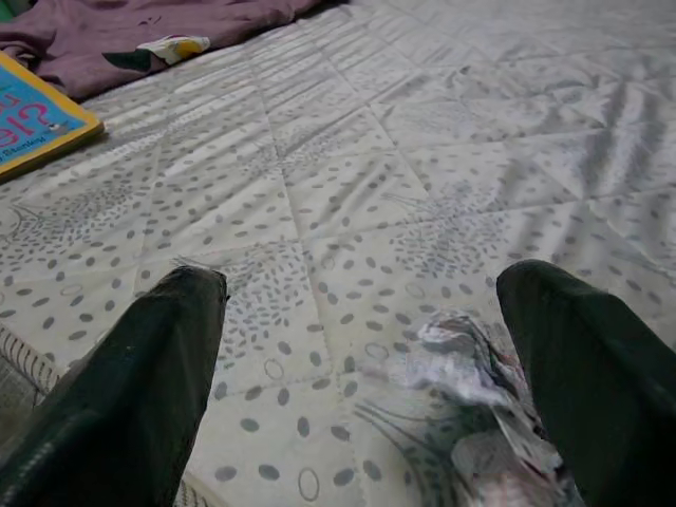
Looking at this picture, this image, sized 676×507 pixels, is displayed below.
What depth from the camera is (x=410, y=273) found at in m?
0.25

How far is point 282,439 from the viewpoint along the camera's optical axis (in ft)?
0.58

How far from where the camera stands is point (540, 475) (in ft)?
0.53

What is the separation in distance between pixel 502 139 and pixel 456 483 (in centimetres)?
29.0

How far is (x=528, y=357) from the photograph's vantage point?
9.1 cm

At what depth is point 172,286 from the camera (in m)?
0.08

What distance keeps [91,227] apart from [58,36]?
0.51 metres

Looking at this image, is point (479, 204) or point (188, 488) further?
point (479, 204)

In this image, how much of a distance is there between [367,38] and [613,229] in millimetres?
475

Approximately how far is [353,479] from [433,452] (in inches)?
1.31

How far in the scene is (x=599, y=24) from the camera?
2.045ft

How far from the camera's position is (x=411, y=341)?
209mm

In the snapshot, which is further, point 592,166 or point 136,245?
point 592,166

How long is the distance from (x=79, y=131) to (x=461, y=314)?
1.213ft

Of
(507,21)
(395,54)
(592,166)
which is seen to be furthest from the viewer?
(507,21)

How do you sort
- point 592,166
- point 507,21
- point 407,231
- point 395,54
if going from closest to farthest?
point 407,231, point 592,166, point 395,54, point 507,21

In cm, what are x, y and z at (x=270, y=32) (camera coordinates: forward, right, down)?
(67.7, -10.5, -34.8)

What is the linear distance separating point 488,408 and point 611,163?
0.25 m

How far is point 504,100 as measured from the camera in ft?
1.40

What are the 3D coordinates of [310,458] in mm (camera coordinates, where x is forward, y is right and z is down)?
(170, -11, 82)

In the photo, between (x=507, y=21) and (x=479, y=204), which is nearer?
(x=479, y=204)

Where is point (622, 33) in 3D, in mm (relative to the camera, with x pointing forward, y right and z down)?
(589, 392, -301)

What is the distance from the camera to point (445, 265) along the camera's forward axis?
24.9 centimetres
